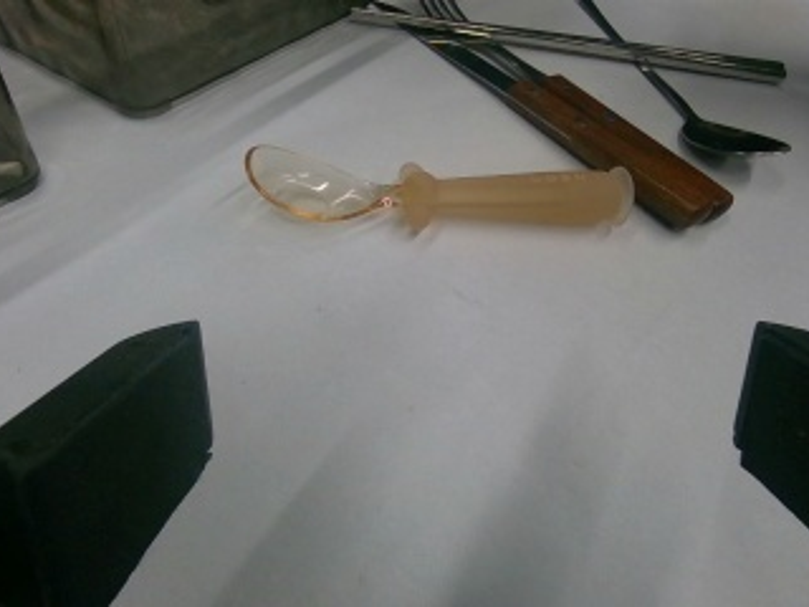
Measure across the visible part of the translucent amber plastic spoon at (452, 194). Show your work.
Real size ≈ 12.8 cm
Opposite edges: (254, 182), (630, 206)
Size in pixels = sqrt((630 - 254)^2 + (206 - 182)^2) = 377 px
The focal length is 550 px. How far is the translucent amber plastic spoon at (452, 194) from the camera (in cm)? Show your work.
Depth = focal length * real size / size in pixels = 550 * 12.8 / 377 = 18.7 cm
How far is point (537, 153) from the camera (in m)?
0.221
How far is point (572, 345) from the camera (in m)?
0.160
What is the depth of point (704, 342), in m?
0.169
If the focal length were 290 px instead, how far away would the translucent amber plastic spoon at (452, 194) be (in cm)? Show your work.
Depth = focal length * real size / size in pixels = 290 * 12.8 / 377 = 9.8 cm
